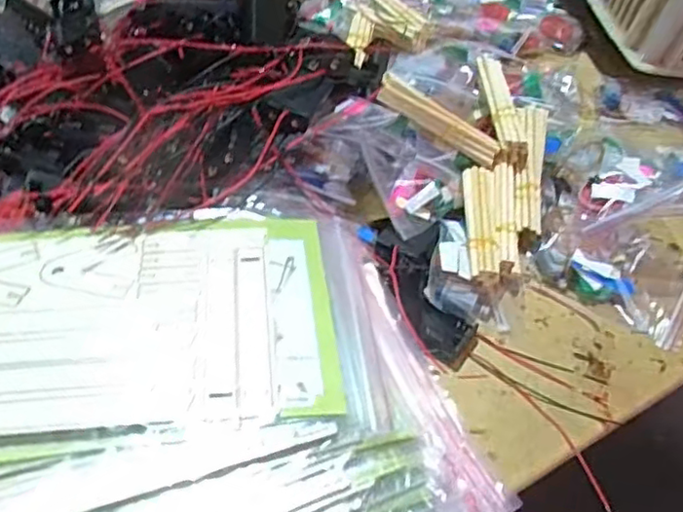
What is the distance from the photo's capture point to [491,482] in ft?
1.118

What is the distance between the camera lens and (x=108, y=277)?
1.177 ft

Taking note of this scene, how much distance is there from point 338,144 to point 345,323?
16.5 centimetres

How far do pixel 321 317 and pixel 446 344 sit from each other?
106 mm

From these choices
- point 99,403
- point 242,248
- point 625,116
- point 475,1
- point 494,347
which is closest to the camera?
point 99,403

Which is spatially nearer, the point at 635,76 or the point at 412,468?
the point at 412,468

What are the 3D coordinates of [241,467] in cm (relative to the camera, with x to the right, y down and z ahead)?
(-4.6, 9.6, 29.7)

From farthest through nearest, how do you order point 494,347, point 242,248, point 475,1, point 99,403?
point 475,1
point 494,347
point 242,248
point 99,403

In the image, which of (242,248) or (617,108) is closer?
(242,248)

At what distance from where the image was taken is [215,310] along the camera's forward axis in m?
0.344

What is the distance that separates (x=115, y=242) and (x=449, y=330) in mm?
213

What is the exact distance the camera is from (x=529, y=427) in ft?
1.276

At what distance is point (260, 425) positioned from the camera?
303 mm

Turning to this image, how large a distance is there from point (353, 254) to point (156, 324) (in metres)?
0.128

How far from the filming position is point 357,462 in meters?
0.310

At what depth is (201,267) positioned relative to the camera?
36.6 cm

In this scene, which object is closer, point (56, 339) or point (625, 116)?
point (56, 339)

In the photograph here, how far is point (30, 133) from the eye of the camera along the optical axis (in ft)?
1.463

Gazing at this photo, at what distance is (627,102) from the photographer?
2.038 feet

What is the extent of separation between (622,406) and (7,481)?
1.117 ft

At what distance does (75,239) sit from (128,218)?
0.108 feet

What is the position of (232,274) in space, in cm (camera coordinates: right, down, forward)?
(-6.1, 1.1, 36.3)

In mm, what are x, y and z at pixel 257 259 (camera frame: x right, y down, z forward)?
(-48, 2, 375)
